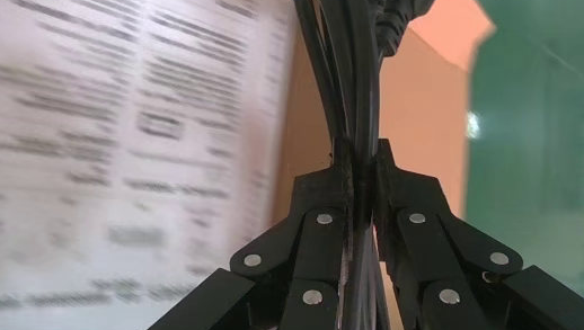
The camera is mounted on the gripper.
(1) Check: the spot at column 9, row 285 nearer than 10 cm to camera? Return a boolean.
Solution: false
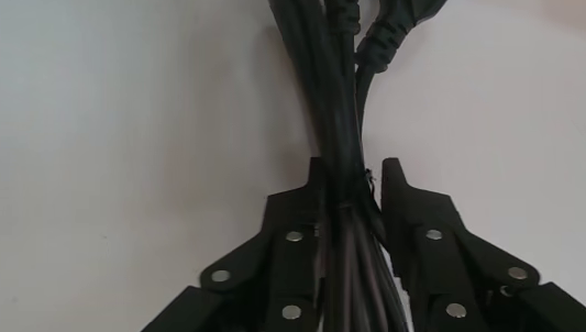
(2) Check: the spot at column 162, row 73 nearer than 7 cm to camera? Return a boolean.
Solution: false
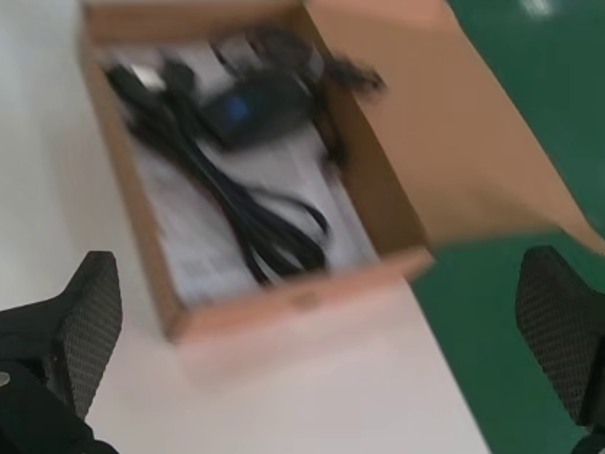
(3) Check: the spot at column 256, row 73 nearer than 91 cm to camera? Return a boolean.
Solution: true
